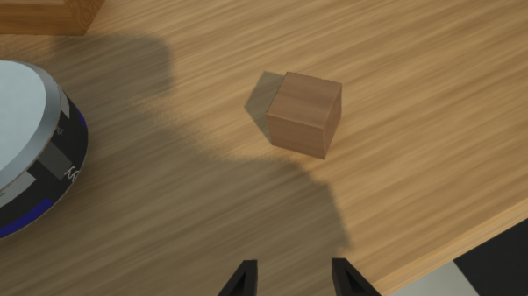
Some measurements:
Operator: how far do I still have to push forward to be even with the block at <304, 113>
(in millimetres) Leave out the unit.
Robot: 69
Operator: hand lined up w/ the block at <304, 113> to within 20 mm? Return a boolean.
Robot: False
